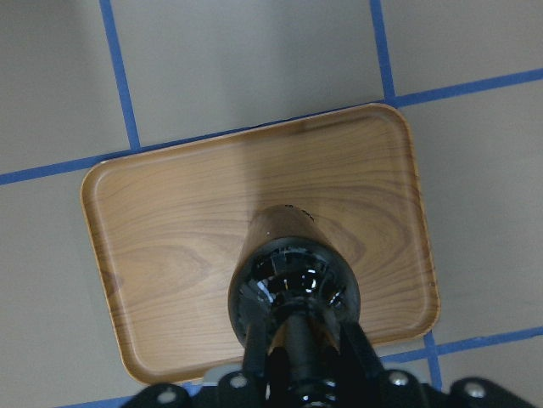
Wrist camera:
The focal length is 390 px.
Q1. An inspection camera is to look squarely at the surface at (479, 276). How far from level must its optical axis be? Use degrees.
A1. around 90°

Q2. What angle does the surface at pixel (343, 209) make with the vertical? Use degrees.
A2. around 90°

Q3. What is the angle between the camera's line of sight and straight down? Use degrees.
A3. around 6°

